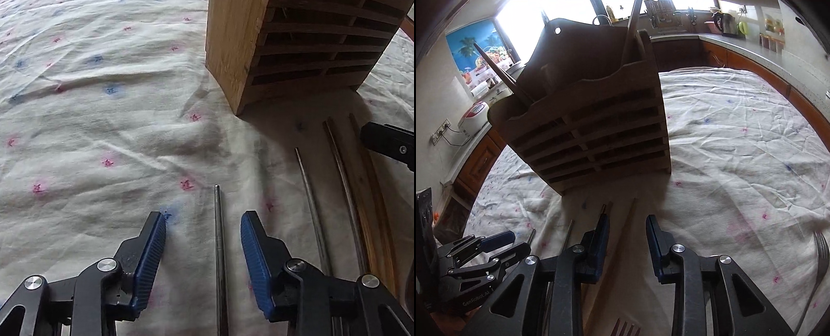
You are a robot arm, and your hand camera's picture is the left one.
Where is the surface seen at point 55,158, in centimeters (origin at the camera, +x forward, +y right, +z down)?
(13.4, -9.1, -0.5)

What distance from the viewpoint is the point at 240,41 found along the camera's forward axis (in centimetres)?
13.1

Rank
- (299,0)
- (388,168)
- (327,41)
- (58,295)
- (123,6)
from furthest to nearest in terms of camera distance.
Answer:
(123,6)
(388,168)
(327,41)
(299,0)
(58,295)

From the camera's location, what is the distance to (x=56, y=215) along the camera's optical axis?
4.67 inches

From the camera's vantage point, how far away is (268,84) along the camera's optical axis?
0.152 metres

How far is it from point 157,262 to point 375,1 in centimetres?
19.5

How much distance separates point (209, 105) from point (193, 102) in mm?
11

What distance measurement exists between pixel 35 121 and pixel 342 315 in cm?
19.8

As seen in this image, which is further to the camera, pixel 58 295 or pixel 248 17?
pixel 248 17

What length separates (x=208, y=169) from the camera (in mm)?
144

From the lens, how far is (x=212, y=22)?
0.157 metres

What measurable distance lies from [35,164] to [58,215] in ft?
0.123

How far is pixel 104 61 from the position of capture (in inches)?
6.96

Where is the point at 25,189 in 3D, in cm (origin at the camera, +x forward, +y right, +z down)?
(12.1, -10.6, 1.4)

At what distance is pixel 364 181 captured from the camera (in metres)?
0.156

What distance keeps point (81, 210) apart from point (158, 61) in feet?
0.408

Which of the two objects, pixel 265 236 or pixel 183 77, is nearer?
pixel 265 236

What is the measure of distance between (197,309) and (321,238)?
0.256 ft

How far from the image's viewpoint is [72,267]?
0.108 m

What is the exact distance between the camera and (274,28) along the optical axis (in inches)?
4.40

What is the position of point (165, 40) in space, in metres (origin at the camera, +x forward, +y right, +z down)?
(0.197, -0.036, -0.110)

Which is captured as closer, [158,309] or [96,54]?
[158,309]

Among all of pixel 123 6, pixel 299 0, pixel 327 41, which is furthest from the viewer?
pixel 123 6
